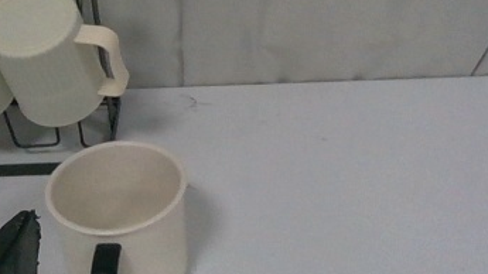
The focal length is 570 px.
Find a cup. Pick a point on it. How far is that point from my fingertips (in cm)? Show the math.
Where the fingertips would meet: at (244, 213), depth ≈ 10.0 cm
Cup: at (116, 194), depth ≈ 43.7 cm
Forward = object depth - fingertip depth = 43.7 - 10.0 = 33.7 cm
Right of the fingertips ≈ -7.3 cm
Down from the fingertips ≈ 6.1 cm
Straight-line distance = sqrt(forward^2 + right^2 + down^2) = sqrt(33.7^2 + (-7.3)^2 + 6.1^2) = 35.0 cm
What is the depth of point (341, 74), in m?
0.639
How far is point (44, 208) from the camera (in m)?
0.480
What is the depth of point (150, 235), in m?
0.348
